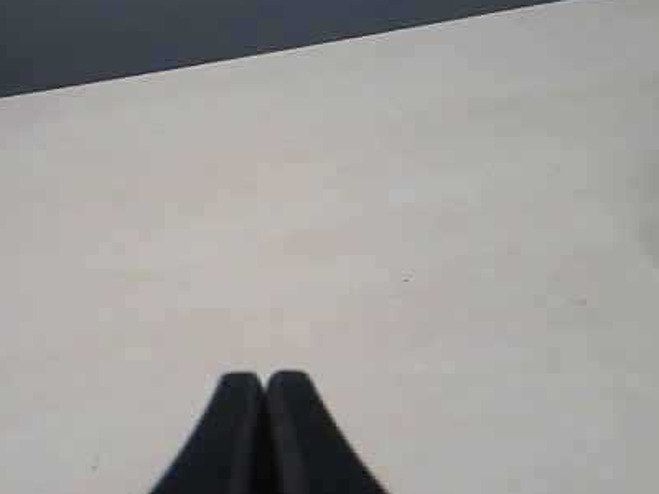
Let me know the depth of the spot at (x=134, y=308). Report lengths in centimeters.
~42.9 cm.
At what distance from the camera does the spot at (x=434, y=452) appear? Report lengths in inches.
~13.5 in.
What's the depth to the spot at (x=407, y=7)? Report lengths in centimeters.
~99.8 cm.
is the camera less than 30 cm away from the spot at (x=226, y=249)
No.
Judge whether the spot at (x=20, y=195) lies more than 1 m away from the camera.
No.
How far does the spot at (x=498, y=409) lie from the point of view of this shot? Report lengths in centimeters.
~36.1 cm.
